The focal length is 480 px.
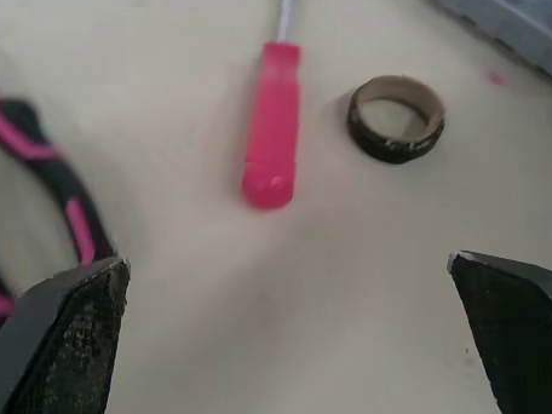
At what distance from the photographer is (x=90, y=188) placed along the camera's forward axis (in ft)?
0.635

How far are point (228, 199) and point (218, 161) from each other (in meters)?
0.019

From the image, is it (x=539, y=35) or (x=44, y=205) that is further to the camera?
(x=539, y=35)

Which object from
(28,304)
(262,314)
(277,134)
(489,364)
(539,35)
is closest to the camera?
(28,304)

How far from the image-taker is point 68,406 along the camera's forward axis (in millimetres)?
67

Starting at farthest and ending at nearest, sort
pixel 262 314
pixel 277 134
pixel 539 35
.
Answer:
1. pixel 539 35
2. pixel 277 134
3. pixel 262 314

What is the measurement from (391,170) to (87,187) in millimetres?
127

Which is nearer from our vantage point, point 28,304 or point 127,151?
point 28,304

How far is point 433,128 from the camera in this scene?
8.21 inches

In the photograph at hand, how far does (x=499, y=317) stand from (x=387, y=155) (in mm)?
130

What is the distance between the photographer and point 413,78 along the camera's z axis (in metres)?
0.243

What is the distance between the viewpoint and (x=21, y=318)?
0.066m

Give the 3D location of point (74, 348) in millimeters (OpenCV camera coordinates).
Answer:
(-30, 21, 70)

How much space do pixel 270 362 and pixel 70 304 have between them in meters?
0.101

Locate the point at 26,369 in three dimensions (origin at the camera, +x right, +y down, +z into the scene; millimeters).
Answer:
(-31, 20, 58)

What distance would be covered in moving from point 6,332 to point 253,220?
131 millimetres

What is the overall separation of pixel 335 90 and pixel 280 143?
5.5 centimetres

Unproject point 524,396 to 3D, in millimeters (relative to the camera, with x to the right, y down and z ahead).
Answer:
(40, 31, 79)

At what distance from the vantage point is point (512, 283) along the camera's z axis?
0.270 feet

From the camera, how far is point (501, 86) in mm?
244

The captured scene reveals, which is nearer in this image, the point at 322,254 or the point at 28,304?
the point at 28,304

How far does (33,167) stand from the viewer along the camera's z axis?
0.600 ft

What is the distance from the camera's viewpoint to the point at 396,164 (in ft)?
0.700
